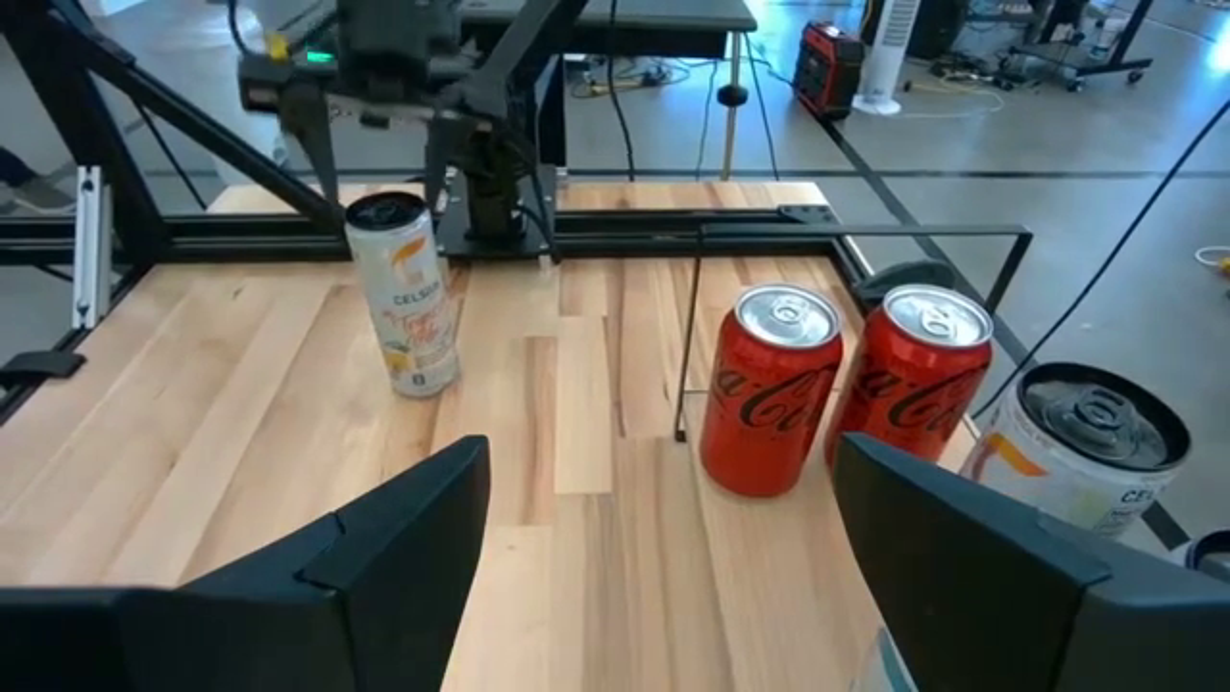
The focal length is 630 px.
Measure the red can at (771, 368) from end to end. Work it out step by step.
Physical size ≈ 12.4 cm
Endpoints: (732, 488), (798, 290)
Apparent size = √((798 - 732)² + (488 - 290)²) = 209 px
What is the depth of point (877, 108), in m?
3.363
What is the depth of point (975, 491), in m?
0.080
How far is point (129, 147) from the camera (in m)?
0.589
